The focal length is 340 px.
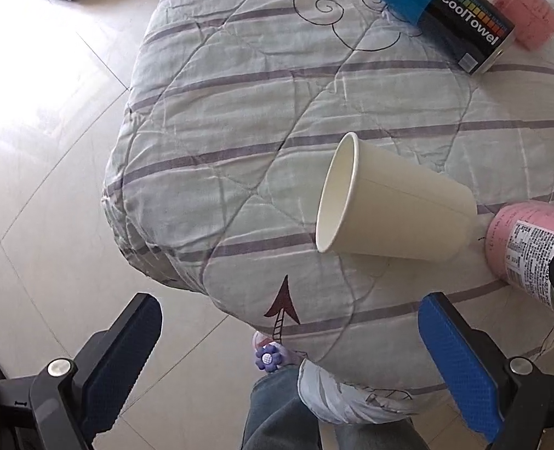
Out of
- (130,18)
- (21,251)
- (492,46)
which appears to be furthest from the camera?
(130,18)

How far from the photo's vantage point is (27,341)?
932 millimetres

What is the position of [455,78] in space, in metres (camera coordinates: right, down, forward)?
(0.152, -0.124, 0.240)

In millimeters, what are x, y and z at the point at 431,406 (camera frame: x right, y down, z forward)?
(128, 156, 234)

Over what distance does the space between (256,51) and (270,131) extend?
0.074m

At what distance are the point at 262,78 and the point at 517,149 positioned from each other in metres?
0.223

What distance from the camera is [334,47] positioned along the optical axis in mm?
245

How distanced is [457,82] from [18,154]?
1.422 m

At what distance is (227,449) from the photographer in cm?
88.0

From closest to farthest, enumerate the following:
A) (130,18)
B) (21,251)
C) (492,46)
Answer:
(492,46) < (21,251) < (130,18)

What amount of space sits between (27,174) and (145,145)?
3.752ft

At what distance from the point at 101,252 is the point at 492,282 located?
103.8 cm

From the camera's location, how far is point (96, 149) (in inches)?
39.73

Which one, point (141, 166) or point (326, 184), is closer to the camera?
point (326, 184)

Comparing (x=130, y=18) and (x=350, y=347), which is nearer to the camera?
(x=350, y=347)

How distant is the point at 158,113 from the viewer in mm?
245

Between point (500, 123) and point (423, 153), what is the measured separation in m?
0.087

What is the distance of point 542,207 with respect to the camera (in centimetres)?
17.5

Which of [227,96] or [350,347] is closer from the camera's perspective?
[350,347]

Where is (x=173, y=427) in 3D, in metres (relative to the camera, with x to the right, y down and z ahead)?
(-0.328, 0.644, 0.892)

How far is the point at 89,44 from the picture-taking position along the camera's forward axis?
41.94 inches

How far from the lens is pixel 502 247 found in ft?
0.644

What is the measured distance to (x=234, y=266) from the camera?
0.760ft
